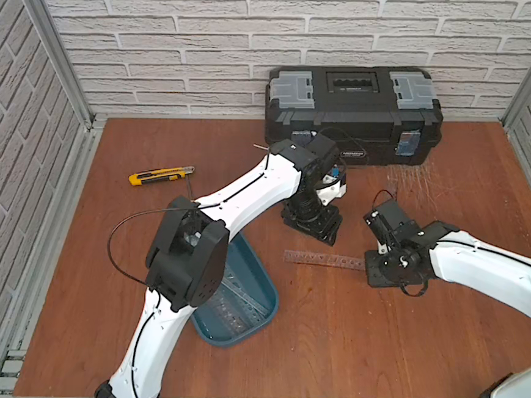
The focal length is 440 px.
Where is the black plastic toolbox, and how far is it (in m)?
(346, 115), 0.995 m
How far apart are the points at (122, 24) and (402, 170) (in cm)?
77.2
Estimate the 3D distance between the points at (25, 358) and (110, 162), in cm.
48.0
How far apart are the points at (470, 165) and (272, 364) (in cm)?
69.5
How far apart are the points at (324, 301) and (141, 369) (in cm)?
40.5
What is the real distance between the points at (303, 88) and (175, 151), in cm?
37.7
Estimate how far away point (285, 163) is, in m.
0.693
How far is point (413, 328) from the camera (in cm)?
87.4
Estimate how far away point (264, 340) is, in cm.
85.9
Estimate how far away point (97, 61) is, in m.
1.128
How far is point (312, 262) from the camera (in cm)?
96.0
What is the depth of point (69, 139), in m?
1.191
